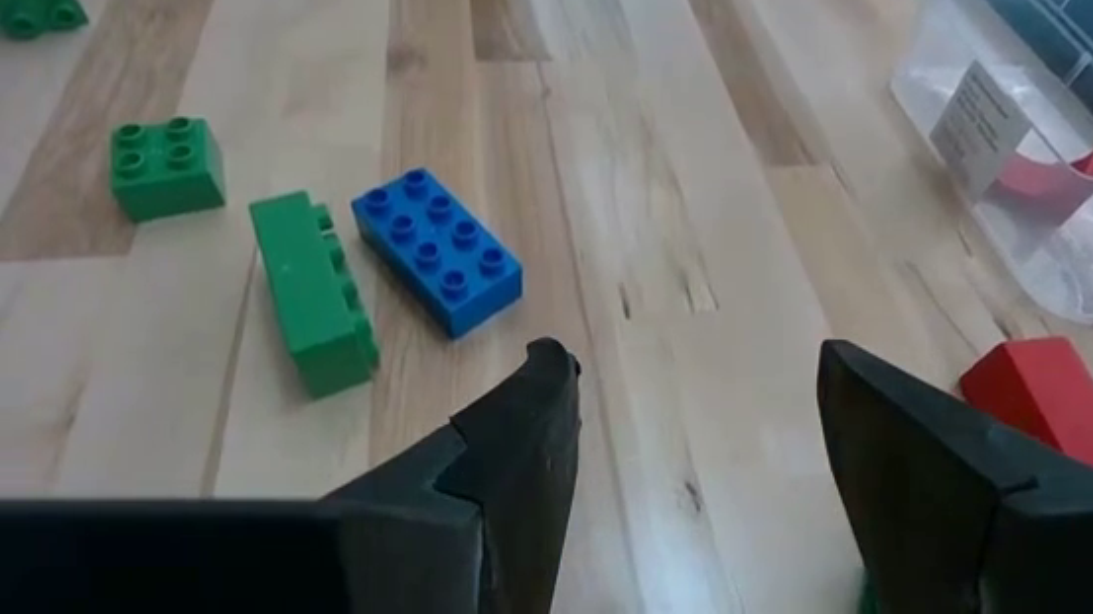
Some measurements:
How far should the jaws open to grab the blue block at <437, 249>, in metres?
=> approximately 0.04 m
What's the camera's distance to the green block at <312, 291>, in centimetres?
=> approximately 20 cm
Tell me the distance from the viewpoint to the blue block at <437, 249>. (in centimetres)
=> approximately 23 cm
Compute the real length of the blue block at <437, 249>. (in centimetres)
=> approximately 7 cm
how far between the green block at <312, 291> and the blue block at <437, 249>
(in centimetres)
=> approximately 4 cm
